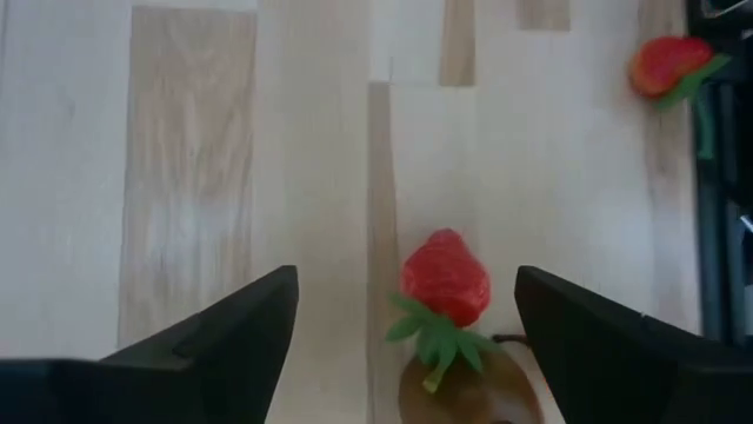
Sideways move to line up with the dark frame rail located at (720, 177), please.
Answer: For the dark frame rail located at (720, 177): 0.139 m right.
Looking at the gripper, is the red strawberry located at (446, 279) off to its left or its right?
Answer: I'd say right.
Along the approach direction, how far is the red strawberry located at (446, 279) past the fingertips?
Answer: That'd be 0.012 m.
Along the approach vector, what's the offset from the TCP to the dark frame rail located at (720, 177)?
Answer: Estimated 0.064 m.
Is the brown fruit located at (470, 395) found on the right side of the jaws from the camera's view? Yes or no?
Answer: yes
